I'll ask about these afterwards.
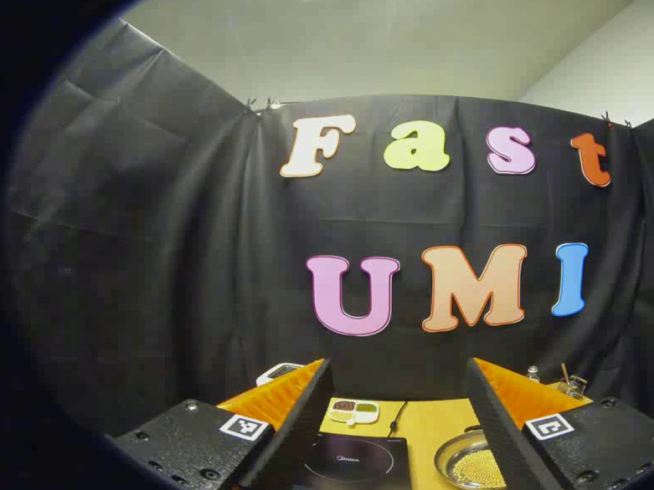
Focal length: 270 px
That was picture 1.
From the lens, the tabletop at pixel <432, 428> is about 53.9 centimetres away.
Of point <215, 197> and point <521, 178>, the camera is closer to point <521, 178>.
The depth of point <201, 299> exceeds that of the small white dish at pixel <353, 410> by 14.3 centimetres.
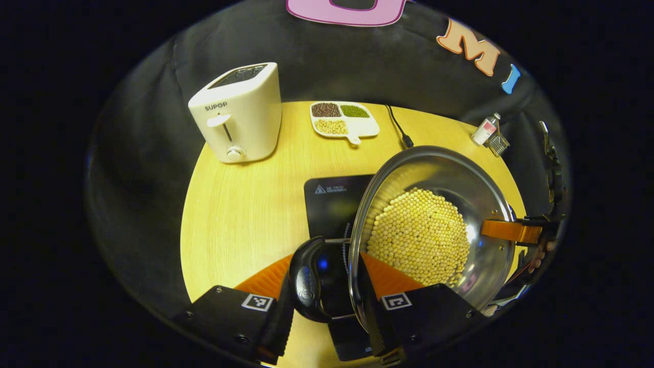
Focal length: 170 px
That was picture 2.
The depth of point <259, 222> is 20.1 centimetres.
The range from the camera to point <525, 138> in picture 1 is 65.5 centimetres.
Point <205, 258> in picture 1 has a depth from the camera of 85.4 centimetres.
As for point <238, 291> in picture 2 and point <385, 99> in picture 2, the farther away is point <385, 99> in picture 2.
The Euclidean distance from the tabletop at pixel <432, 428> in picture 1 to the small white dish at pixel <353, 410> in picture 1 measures 24.7 centimetres.
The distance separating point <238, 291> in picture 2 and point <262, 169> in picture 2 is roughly 21.5 centimetres.
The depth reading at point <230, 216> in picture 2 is 19.8 centimetres.
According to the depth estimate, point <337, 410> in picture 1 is 68.9 centimetres from the camera.
